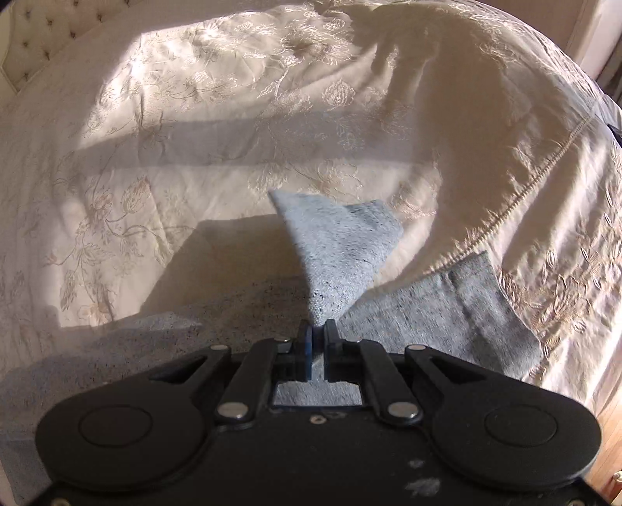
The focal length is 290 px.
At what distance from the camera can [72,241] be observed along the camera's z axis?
0.313m

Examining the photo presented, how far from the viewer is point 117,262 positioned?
0.316m

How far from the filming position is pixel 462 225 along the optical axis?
12.46 inches

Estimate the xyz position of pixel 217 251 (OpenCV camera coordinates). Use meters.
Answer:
(-0.121, -0.010, 0.329)

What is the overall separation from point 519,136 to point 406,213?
20.4 cm

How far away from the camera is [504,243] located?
0.975 feet

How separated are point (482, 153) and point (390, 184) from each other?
138mm

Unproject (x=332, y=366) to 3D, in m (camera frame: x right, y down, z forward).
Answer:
(0.005, 0.038, 0.098)

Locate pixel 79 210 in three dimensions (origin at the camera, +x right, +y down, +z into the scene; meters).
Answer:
(-0.383, -0.080, 0.337)

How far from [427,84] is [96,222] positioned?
0.563 metres

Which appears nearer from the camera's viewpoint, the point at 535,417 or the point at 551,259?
the point at 535,417

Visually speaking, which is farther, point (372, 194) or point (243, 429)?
point (372, 194)

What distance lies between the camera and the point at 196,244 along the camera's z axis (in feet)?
1.094

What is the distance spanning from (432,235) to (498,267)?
3.59 inches

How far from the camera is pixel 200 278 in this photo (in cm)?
31.8

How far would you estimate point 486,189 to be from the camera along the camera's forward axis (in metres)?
0.314

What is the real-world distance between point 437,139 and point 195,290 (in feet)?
1.256

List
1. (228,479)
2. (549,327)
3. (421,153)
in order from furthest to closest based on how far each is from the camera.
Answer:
1. (421,153)
2. (549,327)
3. (228,479)

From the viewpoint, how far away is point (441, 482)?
3.5cm

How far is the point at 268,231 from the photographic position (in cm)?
33.6

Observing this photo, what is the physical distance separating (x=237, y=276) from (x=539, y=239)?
368mm

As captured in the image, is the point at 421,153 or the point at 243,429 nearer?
the point at 243,429

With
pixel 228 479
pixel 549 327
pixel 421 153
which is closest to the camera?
pixel 228 479
